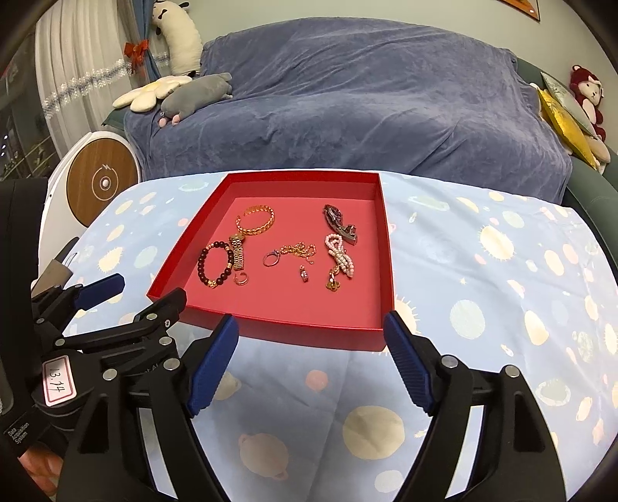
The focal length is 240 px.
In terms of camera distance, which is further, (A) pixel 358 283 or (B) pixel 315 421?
(A) pixel 358 283

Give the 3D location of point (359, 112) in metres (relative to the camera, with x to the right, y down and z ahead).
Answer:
(0.182, -0.504, 0.745)

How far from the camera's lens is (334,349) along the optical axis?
0.690ft

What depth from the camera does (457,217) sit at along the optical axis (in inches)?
12.44

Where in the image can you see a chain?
[287,253]

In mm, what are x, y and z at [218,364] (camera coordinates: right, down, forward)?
(-37, 46, 84)

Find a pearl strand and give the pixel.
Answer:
(340,253)

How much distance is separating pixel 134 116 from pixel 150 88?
0.23m

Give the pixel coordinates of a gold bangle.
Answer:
[255,221]

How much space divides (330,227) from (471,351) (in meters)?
0.24

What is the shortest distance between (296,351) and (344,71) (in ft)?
4.03

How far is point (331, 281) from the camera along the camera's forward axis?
0.26 metres

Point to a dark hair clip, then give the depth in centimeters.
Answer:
(340,224), 32.1 centimeters

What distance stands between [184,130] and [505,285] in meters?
1.22

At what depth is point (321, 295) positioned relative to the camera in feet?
0.83

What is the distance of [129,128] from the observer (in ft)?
2.84

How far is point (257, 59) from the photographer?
107.2cm

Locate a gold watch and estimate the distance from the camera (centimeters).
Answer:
(236, 251), 30.1 centimeters

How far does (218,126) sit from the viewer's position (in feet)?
2.81

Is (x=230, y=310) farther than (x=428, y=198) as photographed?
No

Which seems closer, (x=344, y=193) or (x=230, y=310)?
(x=230, y=310)

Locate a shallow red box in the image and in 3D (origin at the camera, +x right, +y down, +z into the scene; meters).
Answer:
(309, 336), at (0.000, 0.073, 0.195)

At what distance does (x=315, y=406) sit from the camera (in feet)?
0.57
